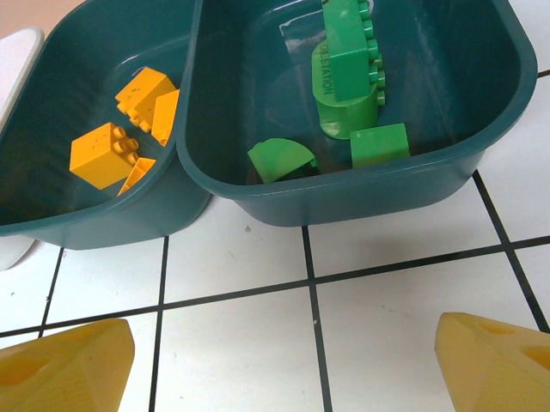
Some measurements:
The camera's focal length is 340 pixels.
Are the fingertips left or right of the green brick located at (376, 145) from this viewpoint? left
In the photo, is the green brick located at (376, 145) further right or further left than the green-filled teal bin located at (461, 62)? left
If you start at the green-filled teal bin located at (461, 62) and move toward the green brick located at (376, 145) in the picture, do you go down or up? down
